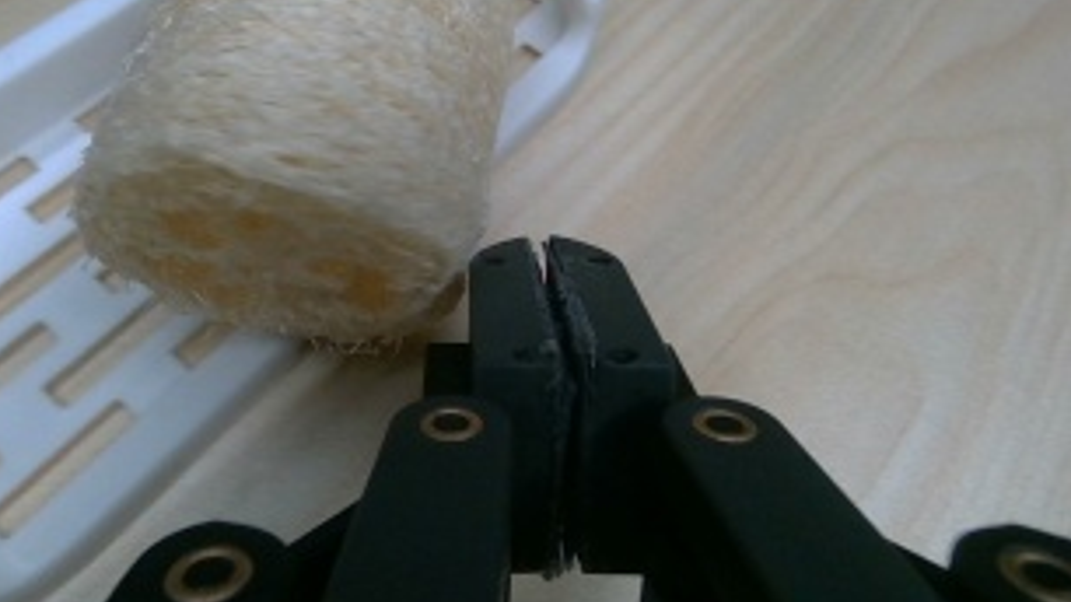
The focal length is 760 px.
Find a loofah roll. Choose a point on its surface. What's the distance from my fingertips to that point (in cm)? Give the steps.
Where the fingertips would meet: at (537, 306), depth ≈ 11.4 cm
Loofah roll: at (285, 187), depth ≈ 8.1 cm
Ahead = object depth - fingertip depth = 8.1 - 11.4 = -3.3 cm
Right of the fingertips ≈ -2.9 cm
Down from the fingertips ≈ -1.5 cm
Straight-line distance = sqrt(ahead^2 + right^2 + down^2) = sqrt((-3.3)^2 + (-2.9)^2 + (-1.5)^2) = 4.6 cm
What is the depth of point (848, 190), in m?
0.141
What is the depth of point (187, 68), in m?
0.080
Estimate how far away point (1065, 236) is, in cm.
14.1
